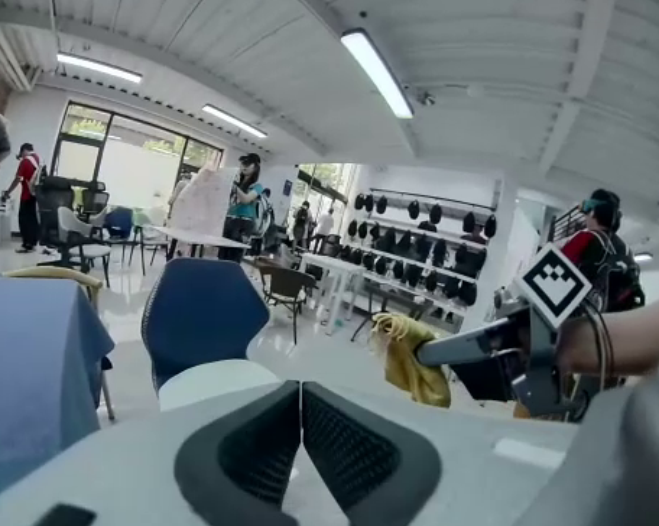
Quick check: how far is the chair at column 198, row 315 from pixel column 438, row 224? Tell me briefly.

Around 3.04 m, point to point.

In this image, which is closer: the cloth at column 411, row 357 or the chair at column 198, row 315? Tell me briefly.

The cloth, by the look of it.

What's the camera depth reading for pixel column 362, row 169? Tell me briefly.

Somewhere near 4.31 m.

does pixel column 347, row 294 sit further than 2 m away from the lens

yes

